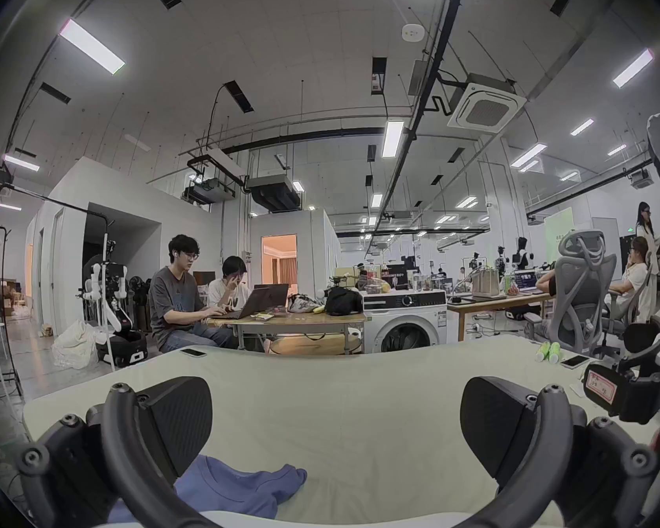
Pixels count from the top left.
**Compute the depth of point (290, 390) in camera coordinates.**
697 millimetres

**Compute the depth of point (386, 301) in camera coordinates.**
1433 millimetres

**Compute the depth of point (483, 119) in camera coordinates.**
2469 millimetres

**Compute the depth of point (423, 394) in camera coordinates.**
607 millimetres

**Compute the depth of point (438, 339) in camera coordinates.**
1379 millimetres

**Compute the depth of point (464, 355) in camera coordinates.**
875 millimetres

